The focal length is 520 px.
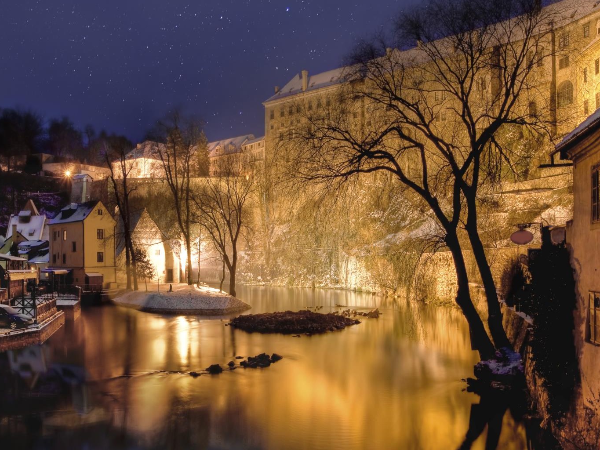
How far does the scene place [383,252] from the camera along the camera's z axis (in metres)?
52.9

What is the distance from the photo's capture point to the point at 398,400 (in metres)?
17.2

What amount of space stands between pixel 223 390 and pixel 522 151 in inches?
1540

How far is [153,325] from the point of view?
33.9 metres

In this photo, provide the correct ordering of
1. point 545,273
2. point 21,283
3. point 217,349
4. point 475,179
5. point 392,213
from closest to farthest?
point 545,273, point 475,179, point 217,349, point 21,283, point 392,213

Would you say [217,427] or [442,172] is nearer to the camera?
[217,427]

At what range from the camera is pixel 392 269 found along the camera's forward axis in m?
49.5

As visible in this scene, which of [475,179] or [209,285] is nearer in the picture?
[475,179]

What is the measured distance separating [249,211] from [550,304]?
50423mm

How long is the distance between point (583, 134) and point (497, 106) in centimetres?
939

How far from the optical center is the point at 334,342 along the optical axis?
27.9 metres

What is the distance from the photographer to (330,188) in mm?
19008

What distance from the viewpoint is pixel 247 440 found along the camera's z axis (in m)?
13.1

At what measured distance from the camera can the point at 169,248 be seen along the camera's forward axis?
193 feet

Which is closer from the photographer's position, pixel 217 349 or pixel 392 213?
pixel 217 349

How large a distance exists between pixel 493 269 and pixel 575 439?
2001cm

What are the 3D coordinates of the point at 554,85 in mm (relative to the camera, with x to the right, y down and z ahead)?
(26743, -14749, 56029)

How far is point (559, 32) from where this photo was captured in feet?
82.2

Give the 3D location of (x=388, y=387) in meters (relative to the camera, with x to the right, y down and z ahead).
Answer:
(3.16, 5.79, 18.78)

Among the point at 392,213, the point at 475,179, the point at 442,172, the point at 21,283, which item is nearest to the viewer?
the point at 475,179

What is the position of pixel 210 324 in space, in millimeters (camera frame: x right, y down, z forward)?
(-5909, 6556, 34378)

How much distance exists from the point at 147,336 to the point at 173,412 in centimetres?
1524

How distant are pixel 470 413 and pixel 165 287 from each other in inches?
1606
